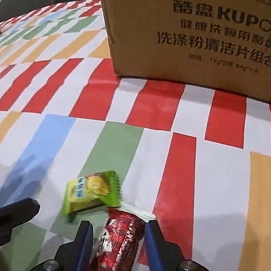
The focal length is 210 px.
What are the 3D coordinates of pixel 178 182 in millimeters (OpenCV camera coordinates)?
(33, 35, 150)

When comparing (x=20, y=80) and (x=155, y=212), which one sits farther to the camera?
(x=20, y=80)

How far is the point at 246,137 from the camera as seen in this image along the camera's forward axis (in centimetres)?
17.3

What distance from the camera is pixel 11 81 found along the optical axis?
278mm

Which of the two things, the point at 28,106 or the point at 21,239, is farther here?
the point at 28,106

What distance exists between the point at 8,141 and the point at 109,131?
115 millimetres

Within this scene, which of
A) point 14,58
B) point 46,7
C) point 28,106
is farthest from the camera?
point 46,7

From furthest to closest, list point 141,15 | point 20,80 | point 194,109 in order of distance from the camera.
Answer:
point 20,80 → point 194,109 → point 141,15

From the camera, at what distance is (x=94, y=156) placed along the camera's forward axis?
6.73 inches

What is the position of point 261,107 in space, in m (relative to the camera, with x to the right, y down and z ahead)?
(0.138, -0.036, 0.196)

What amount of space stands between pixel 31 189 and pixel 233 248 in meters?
0.17

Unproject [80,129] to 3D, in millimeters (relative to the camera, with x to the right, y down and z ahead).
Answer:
(-52, -6, 192)

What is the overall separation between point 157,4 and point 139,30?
0.03 meters

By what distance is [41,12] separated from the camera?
1.939ft

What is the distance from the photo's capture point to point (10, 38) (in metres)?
0.46

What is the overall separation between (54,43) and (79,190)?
0.32 m

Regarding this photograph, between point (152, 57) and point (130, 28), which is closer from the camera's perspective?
point (130, 28)

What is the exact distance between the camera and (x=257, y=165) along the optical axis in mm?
154

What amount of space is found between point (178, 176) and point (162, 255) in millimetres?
80

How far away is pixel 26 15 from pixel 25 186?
0.78 m

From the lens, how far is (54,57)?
0.30 m

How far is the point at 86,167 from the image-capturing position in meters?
0.17

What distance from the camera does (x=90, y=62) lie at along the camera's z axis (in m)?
0.27
